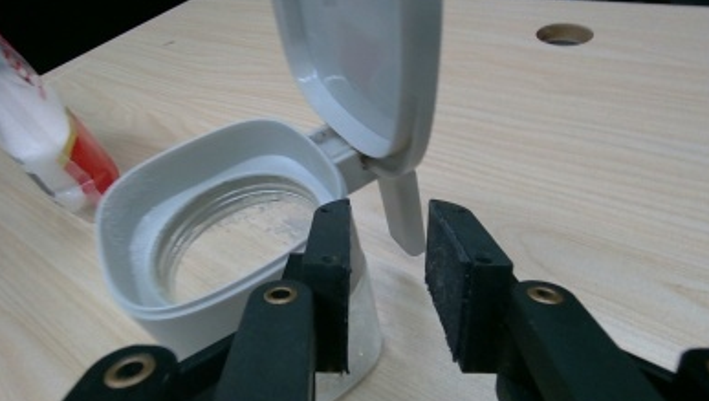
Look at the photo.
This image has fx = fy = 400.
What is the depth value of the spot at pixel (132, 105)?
About 0.400 meters

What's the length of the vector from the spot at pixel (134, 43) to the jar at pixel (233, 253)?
About 0.428 meters

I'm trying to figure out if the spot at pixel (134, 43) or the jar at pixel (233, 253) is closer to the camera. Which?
The jar at pixel (233, 253)

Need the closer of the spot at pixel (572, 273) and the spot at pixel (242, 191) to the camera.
The spot at pixel (242, 191)

